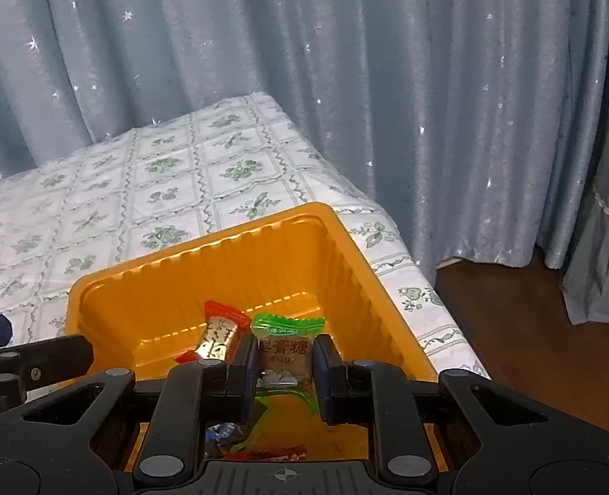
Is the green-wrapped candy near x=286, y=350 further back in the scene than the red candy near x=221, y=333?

No

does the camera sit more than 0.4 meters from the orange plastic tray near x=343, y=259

No

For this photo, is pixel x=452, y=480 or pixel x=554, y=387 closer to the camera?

pixel x=452, y=480

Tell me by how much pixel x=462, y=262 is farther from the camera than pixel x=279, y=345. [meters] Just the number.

1.243

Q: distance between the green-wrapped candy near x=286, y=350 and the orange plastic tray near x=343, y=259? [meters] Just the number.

0.153

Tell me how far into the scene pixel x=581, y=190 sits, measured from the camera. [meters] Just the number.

1.045

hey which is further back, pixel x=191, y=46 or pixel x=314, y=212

pixel x=191, y=46

